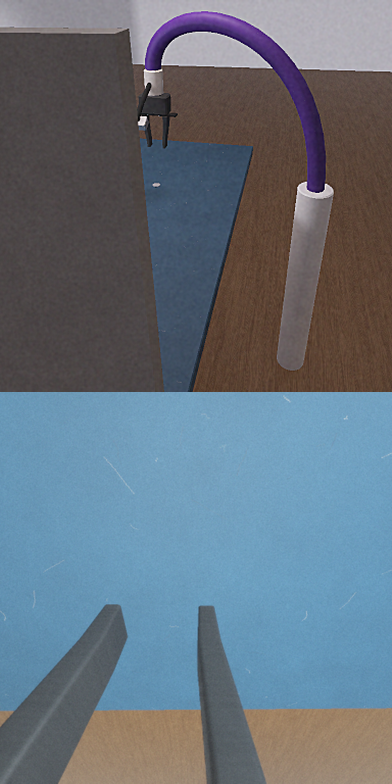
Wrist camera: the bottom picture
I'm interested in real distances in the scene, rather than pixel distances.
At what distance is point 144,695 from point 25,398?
0.255 meters

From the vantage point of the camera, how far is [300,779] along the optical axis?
2.044 meters

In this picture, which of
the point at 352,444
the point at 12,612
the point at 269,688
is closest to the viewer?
the point at 352,444

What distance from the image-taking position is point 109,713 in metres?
1.450

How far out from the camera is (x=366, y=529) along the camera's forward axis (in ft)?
0.475

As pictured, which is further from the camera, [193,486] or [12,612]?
[12,612]

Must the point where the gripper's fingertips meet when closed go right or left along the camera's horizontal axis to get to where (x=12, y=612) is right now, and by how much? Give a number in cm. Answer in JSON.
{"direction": "left", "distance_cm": 13.2}

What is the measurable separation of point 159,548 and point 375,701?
0.300m

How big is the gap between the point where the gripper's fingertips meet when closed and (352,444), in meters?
0.144

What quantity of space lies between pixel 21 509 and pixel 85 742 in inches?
80.89

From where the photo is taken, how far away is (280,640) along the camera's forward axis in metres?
0.201

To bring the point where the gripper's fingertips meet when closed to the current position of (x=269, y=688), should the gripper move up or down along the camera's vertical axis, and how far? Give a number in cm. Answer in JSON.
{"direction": "down", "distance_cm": 9.1}

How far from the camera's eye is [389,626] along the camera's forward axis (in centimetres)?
19.0

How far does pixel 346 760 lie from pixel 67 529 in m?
2.615

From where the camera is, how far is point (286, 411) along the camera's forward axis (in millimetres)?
113

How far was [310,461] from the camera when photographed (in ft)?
0.409

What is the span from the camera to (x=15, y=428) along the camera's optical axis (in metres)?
0.121

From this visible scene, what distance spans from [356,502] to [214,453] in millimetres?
94

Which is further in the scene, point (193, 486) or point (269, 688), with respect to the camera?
point (269, 688)

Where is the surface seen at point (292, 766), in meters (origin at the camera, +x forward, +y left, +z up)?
(1.887, -0.835, -1.546)

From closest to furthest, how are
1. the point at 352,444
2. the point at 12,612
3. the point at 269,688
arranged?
the point at 352,444 < the point at 12,612 < the point at 269,688

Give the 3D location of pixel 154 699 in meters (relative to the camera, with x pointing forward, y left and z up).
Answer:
(0.252, 0.046, -0.126)

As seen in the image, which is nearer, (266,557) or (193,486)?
(193,486)

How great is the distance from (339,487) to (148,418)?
4.56 inches

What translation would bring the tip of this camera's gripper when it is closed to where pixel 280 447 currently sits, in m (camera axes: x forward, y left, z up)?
(0.004, -0.065, 0.097)

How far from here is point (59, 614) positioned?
18.8 cm

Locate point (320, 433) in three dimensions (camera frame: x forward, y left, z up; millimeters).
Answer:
(118, -68, 84)
